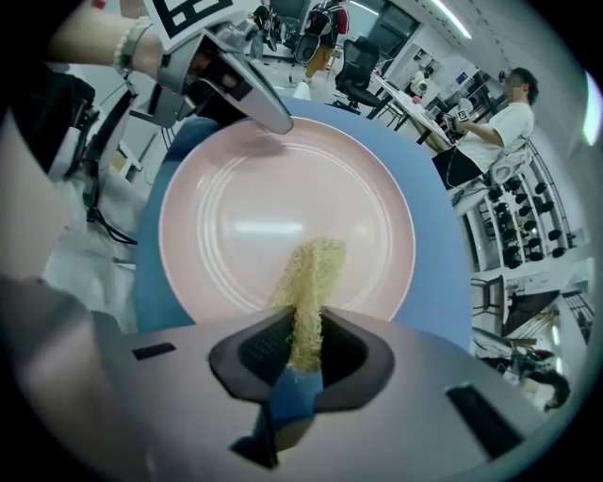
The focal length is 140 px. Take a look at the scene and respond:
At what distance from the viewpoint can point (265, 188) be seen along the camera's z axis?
14.4cm

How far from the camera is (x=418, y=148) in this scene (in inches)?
11.95

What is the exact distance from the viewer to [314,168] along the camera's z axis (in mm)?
166

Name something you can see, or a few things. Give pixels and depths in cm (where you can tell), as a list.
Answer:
- sponge (306, 288)
- plate (282, 207): 14.4 cm

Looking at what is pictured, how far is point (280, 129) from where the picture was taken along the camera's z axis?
136 mm

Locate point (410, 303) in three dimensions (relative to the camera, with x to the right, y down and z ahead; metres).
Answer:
(0.144, 0.093, 0.160)

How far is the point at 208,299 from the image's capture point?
97mm

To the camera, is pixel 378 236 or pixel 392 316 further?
pixel 378 236

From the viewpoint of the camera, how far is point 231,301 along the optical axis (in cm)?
10.5

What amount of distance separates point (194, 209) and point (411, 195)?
32.0cm

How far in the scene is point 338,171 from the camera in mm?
173

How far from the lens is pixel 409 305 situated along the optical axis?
0.16 metres

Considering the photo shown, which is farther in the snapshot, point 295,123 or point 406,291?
point 295,123

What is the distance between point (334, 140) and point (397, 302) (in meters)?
0.20

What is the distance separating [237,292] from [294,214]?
0.09 meters

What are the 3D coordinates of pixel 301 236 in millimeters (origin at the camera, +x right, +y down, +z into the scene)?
(-5, 0, 140)

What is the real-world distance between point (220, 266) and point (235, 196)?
0.07 metres

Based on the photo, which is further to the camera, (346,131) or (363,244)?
(346,131)
